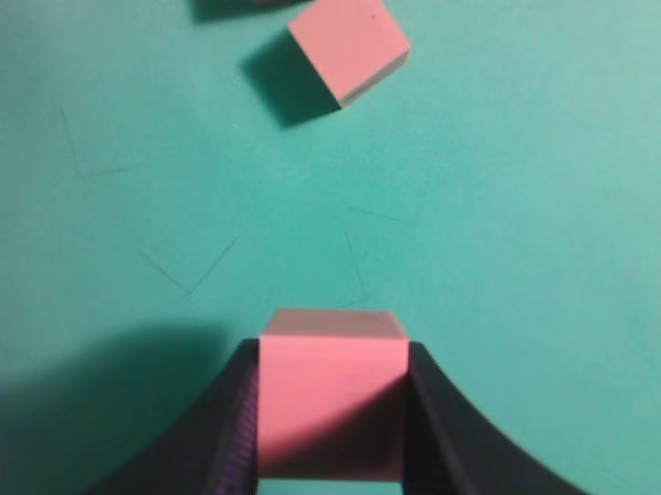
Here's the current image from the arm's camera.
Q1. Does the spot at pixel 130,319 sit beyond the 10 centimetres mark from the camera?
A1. Yes.

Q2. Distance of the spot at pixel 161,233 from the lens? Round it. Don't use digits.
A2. Twenty-one centimetres.

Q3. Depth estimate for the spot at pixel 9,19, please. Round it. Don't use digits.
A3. Twenty centimetres.

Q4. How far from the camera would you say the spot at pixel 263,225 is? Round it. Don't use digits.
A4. Twenty-one centimetres.

